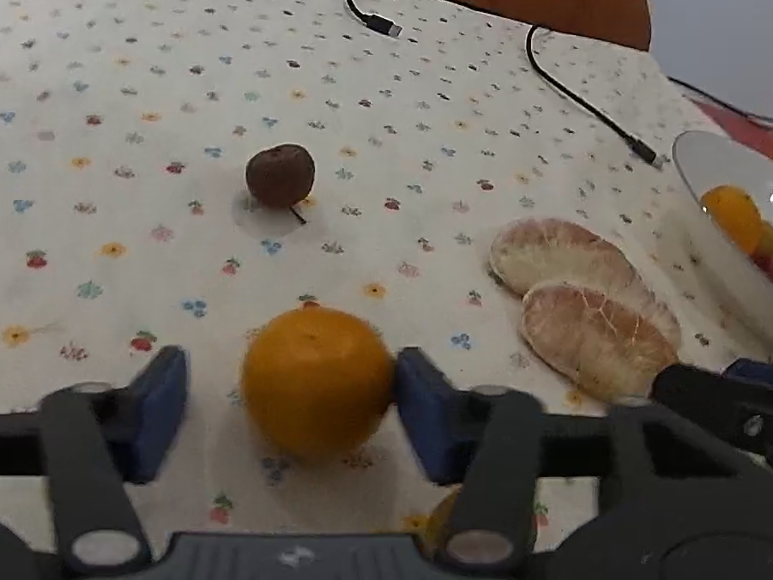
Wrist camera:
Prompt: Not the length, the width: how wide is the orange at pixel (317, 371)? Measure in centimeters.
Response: That'd be about 3.4 centimeters.

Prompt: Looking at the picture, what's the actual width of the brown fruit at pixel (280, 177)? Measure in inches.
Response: Approximately 1.0 inches.

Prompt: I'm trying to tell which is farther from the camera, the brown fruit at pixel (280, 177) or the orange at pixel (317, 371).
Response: The brown fruit is farther.

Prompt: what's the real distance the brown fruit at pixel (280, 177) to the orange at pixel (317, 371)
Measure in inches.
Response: Roughly 4.1 inches in a straight line.

